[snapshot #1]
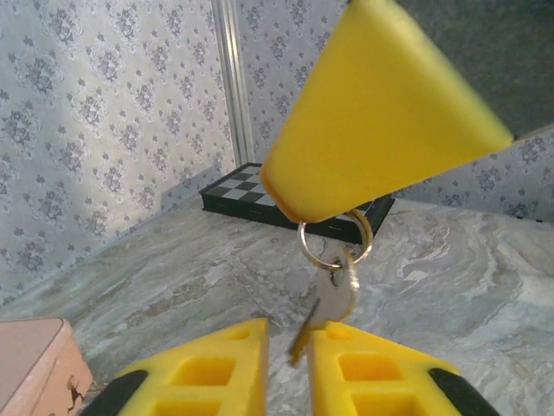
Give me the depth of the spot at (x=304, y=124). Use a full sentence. Seen from the camera, the spot at (x=304, y=124) lies at a depth of 6.1 cm.
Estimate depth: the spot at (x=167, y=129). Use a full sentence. Seen from the camera, the spot at (x=167, y=129) lies at a depth of 73.2 cm.
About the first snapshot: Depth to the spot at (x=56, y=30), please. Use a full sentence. The camera's distance to the spot at (x=56, y=30) comes out to 52.1 cm.
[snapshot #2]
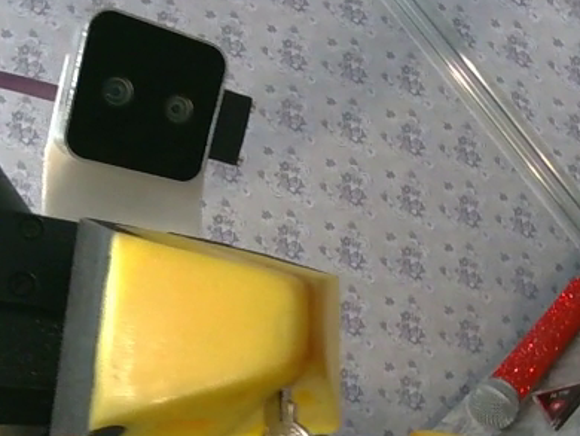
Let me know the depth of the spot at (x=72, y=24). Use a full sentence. The camera's distance to the spot at (x=72, y=24) comes out to 74.8 cm.
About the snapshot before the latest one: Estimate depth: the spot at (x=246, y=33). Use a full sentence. The depth of the spot at (x=246, y=33) is 79.7 cm.
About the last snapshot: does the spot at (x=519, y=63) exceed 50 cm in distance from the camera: Yes
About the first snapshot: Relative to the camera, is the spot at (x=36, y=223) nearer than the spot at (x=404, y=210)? Yes
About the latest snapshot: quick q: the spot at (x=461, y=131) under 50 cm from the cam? No
